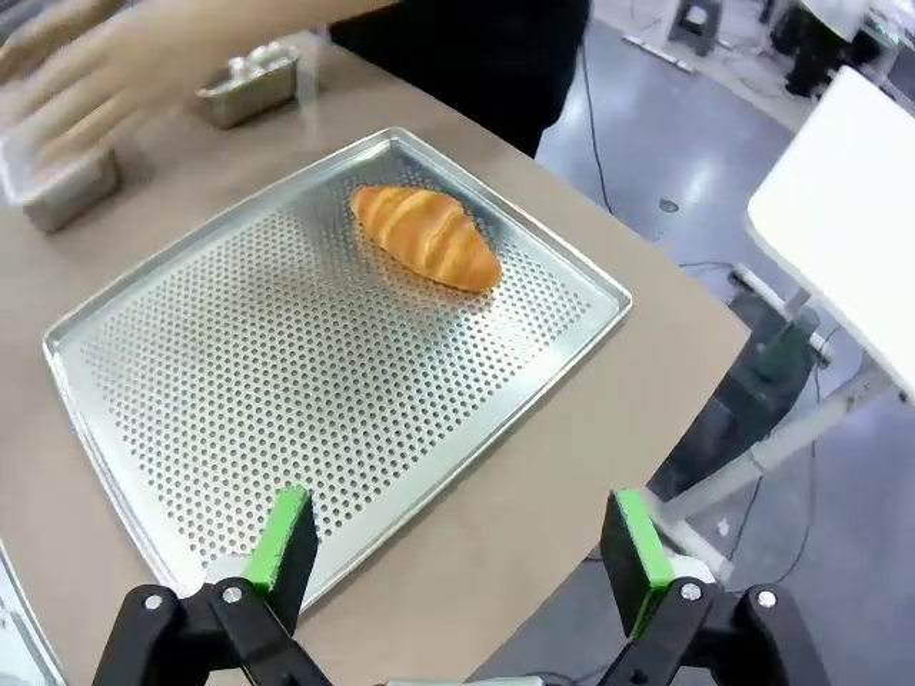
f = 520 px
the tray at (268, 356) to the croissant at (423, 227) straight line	15.1 centimeters
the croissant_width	6.5 centimeters
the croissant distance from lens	38.5 centimeters
